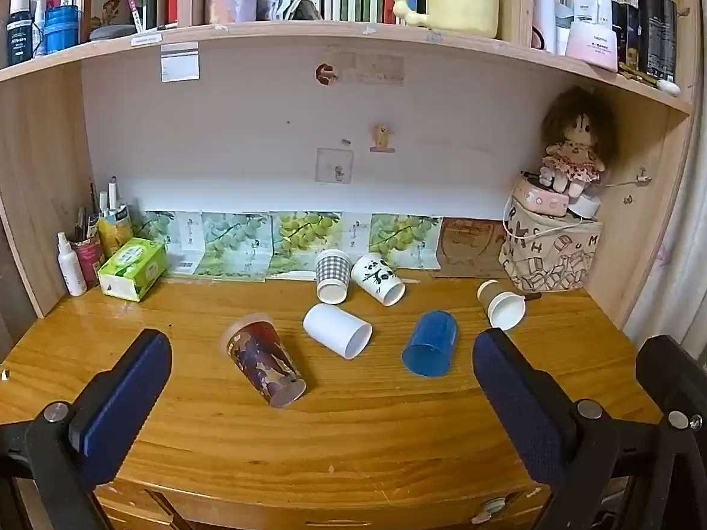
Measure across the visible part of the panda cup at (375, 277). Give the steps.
Actual size: about 10.5 cm
Edge pixels: (357, 259), (398, 300)
Apparent size = sqrt((398 - 357)^2 + (300 - 259)^2) = 58 px
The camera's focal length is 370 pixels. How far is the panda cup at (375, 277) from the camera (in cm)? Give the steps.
Depth = focal length * actual size / apparent size = 370 * 10.5 / 58 = 67.0 cm
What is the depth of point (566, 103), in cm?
59.4
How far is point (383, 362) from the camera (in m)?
0.516
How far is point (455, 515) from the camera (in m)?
0.355
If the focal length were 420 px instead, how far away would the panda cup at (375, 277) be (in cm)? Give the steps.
Depth = focal length * actual size / apparent size = 420 * 10.5 / 58 = 76.0 cm
